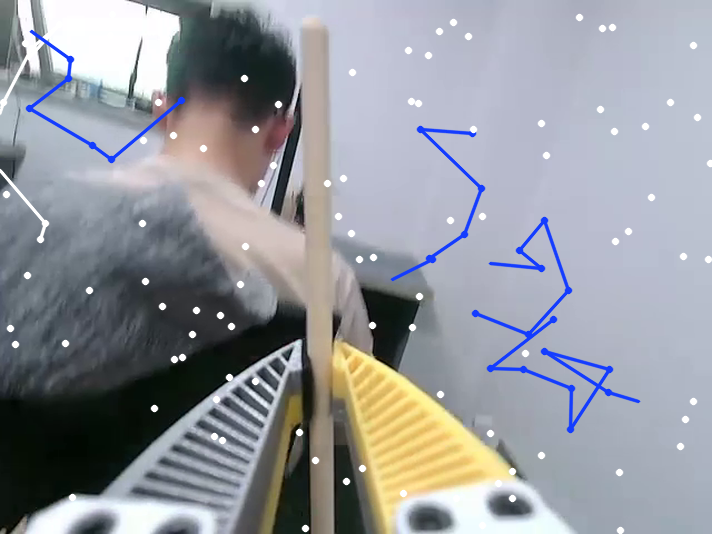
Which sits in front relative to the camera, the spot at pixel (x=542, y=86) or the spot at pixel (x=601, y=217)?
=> The spot at pixel (x=601, y=217)
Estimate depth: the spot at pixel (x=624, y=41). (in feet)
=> 4.1 ft
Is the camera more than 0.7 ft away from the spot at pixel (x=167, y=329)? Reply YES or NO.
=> YES
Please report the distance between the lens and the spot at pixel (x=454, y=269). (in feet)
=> 5.8 ft
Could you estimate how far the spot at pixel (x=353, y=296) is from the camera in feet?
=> 1.8 ft
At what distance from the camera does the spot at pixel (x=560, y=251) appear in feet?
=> 4.4 ft
